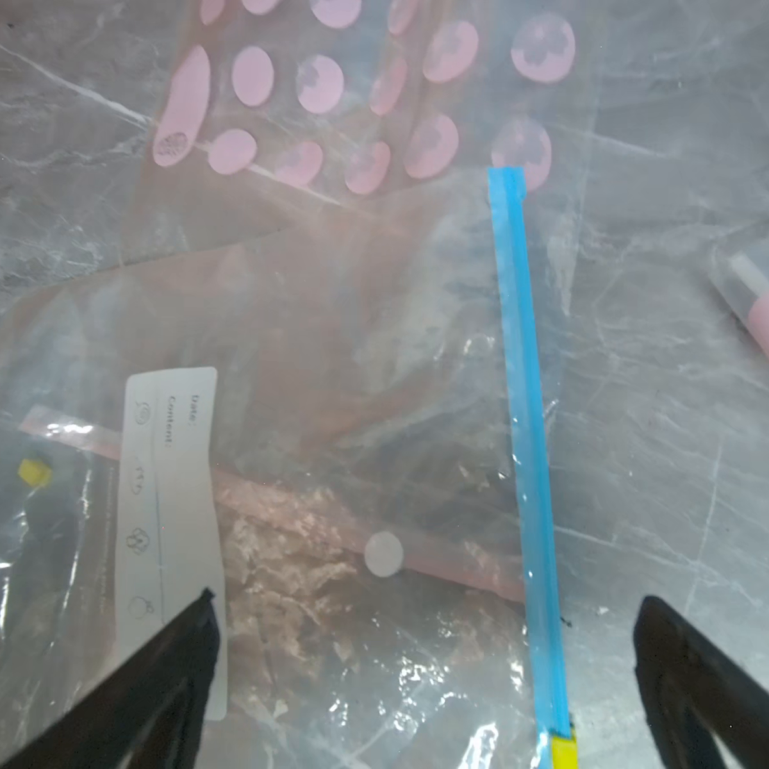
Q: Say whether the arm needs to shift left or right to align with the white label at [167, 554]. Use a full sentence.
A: Horizontally, the white label at [167, 554] is offset from the gripper to the left.
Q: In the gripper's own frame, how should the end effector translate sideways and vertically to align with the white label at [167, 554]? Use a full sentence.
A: The gripper should go 124 mm to the left and 74 mm down.
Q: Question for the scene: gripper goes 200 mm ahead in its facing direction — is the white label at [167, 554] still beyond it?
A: nope
